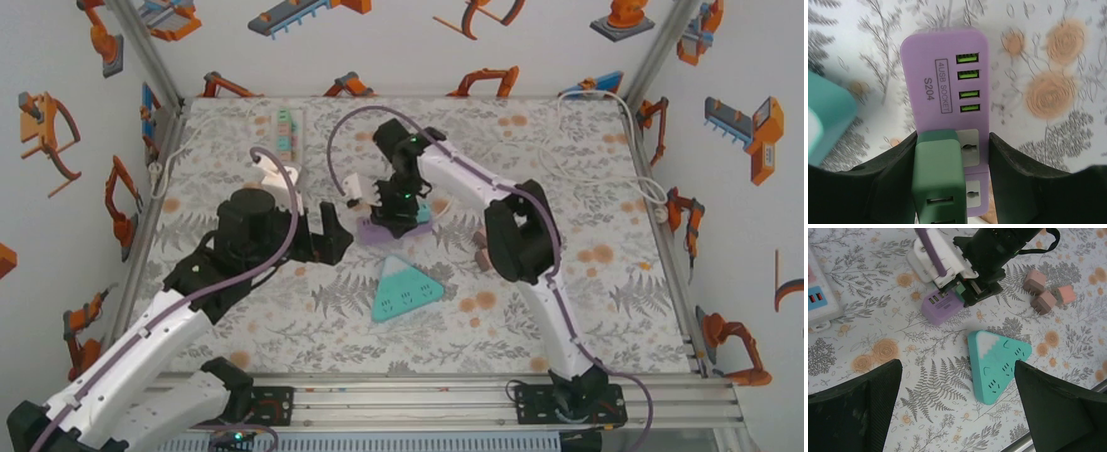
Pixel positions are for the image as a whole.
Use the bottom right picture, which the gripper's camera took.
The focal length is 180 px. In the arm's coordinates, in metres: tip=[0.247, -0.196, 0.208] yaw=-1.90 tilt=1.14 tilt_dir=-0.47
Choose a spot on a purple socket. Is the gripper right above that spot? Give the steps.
Purple socket: at (941, 307)
Spot straight below the gripper: (926, 376)
Offset right in the image ≈ 0.015 m
Offset up in the image ≈ 0.116 m
Image right, in the arm's axes = (cos(yaw), sin(yaw)) = (cos(-1.90), sin(-1.90)) = (-0.323, -0.946)
Image up, in the arm's axes = (-sin(yaw), cos(yaw)) = (0.946, -0.323)
Move = offset right × image right + offset up × image up = 0.015 × (-0.323, -0.946) + 0.116 × (0.946, -0.323) = (0.105, -0.052) m
New position = tip + move = (0.247, -0.196) + (0.105, -0.052) = (0.352, -0.248) m
Length of the move = √(0.105² + (-0.052)²) = 0.117 m
Lined up (within 0.02 m)? 0.117 ≥ 0.02, so no
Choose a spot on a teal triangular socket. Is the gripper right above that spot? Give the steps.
Teal triangular socket: at (997, 363)
Spot straight below the gripper: (926, 376)
Offset right in the image ≈ 0.122 m
Offset up in the image ≈ 0.023 m
Image right, in the arm's axes = (cos(yaw), sin(yaw)) = (cos(-1.90), sin(-1.90)) = (-0.323, -0.946)
Image up, in the arm's axes = (-sin(yaw), cos(yaw)) = (0.946, -0.323)
Move = offset right × image right + offset up × image up = 0.122 × (-0.323, -0.946) + 0.023 × (0.946, -0.323) = (-0.018, -0.123) m
New position = tip + move = (0.247, -0.196) + (-0.018, -0.123) = (0.229, -0.319) m
Length of the move = √((-0.018)² + (-0.123)²) = 0.124 m
Lined up (within 0.02 m)? 0.124 ≥ 0.02, so no
